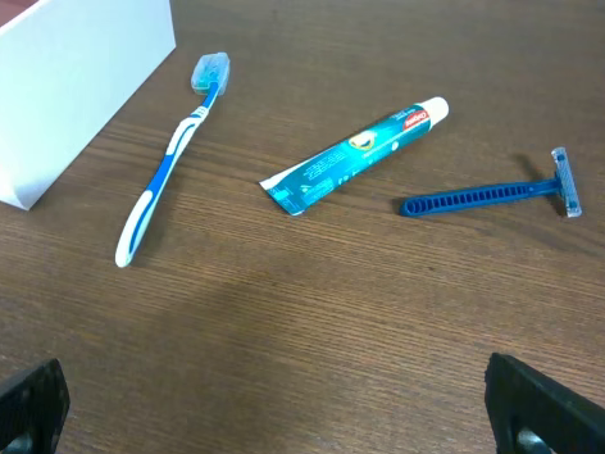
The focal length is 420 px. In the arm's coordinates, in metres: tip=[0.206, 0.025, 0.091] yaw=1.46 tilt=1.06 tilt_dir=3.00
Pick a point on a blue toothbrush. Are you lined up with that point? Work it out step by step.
Blue toothbrush: pixel (172, 153)
Going straight down, the gripper lands at: (253, 452)
Gap right in the image ≈ -0.056 m
Gap up in the image ≈ 0.167 m
Image right, in the arm's axes = (cos(yaw), sin(yaw)) = (cos(1.46), sin(1.46)) = (0.111, 0.994)
Image up, in the arm's axes = (-sin(yaw), cos(yaw)) = (-0.994, 0.111)
Move = gap right * image right + gap up * image up = -0.056 * (0.111, 0.994) + 0.167 * (-0.994, 0.111) = (-0.172, -0.037) m
Target = tip + move = (0.206, 0.025) + (-0.172, -0.037) = (0.034, -0.012) m
Length of the move = sqrt((-0.172)^2 + (-0.037)^2) = 0.176 m
Lined up (within 0.02 m)? 0.176 >= 0.02, so no
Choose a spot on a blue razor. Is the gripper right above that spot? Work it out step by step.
Blue razor: pixel (494, 196)
Going straight down, the gripper lands at: (253, 452)
Gap right in the image ≈ 0.147 m
Gap up in the image ≈ 0.142 m
Image right, in the arm's axes = (cos(yaw), sin(yaw)) = (cos(1.46), sin(1.46)) = (0.111, 0.994)
Image up, in the arm's axes = (-sin(yaw), cos(yaw)) = (-0.994, 0.111)
Move = gap right * image right + gap up * image up = 0.147 * (0.111, 0.994) + 0.142 * (-0.994, 0.111) = (-0.125, 0.162) m
Target = tip + move = (0.206, 0.025) + (-0.125, 0.162) = (0.081, 0.187) m
Length of the move = sqrt((-0.125)^2 + 0.162^2) = 0.205 m
Lined up (within 0.02 m)? 0.205 >= 0.02, so no
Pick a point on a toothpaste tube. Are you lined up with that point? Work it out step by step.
Toothpaste tube: pixel (353, 157)
Going straight down, the gripper lands at: (253, 452)
Gap right in the image ≈ 0.058 m
Gap up in the image ≈ 0.163 m
Image right, in the arm's axes = (cos(yaw), sin(yaw)) = (cos(1.46), sin(1.46)) = (0.111, 0.994)
Image up, in the arm's axes = (-sin(yaw), cos(yaw)) = (-0.994, 0.111)
Move = gap right * image right + gap up * image up = 0.058 * (0.111, 0.994) + 0.163 * (-0.994, 0.111) = (-0.156, 0.076) m
Target = tip + move = (0.206, 0.025) + (-0.156, 0.076) = (0.050, 0.101) m
Length of the move = sqrt((-0.156)^2 + 0.076^2) = 0.174 m
Lined up (within 0.02 m)? 0.174 >= 0.02, so no
